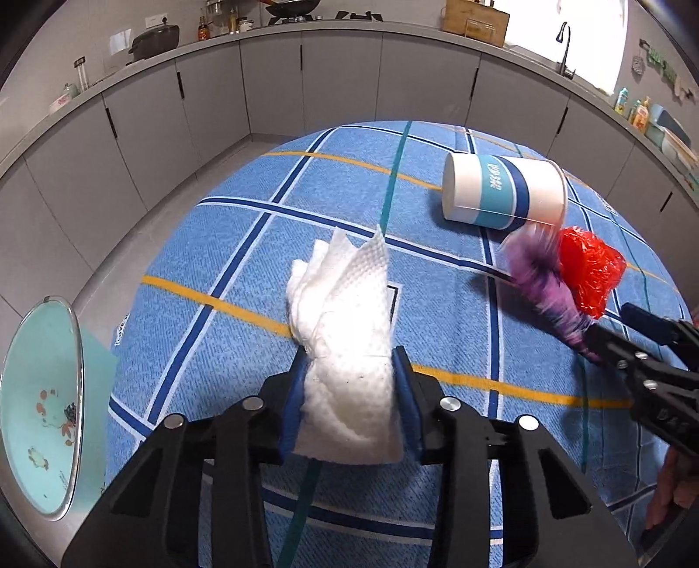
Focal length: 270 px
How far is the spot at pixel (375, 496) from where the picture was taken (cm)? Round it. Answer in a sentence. Seen from the camera, the spot at pixel (375, 496) lies at a depth of 9 centimeters.
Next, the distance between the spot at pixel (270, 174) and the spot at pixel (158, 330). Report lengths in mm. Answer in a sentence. In the real scene, the spot at pixel (270, 174) and the spot at pixel (158, 330) are separated by 147 millimeters, point to point.
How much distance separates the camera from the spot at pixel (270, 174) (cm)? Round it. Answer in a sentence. In this image, the depth of the spot at pixel (270, 174) is roughly 20 centimeters.
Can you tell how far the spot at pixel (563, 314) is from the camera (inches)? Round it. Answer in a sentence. The spot at pixel (563, 314) appears at a camera distance of 5 inches.
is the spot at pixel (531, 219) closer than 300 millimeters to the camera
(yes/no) Yes.
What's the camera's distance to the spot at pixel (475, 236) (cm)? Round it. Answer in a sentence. From the lens, the spot at pixel (475, 236) is about 18 centimeters away.
